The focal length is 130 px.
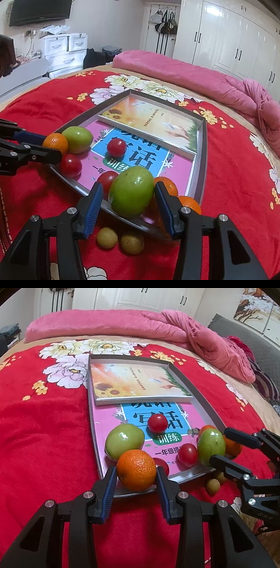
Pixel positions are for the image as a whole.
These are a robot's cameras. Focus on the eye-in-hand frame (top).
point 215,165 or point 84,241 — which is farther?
point 215,165

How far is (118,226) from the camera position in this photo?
0.123 m

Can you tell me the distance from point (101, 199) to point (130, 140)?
143 millimetres

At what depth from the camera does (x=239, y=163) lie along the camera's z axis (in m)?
0.229

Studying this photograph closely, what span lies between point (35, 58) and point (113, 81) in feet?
3.694

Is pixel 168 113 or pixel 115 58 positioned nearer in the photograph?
pixel 168 113

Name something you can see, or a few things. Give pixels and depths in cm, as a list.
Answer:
- green fruit [78, 139]: 16.8 cm
- orange mandarin [55, 142]: 13.7 cm
- metal tray [202, 151]: 22.3 cm

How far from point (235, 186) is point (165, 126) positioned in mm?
190

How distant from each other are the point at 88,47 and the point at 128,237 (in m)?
2.279

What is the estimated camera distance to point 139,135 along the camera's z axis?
24.3cm

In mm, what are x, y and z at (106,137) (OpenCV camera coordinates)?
(-60, -6, 228)

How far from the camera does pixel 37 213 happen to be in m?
0.106

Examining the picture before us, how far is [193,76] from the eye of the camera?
606 mm

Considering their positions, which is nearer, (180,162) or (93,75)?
(180,162)

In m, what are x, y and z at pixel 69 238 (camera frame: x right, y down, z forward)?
(-0.034, 0.048, 0.045)

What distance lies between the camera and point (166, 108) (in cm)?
34.0

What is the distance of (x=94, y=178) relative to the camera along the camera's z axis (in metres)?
0.161

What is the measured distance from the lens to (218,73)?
89.9cm
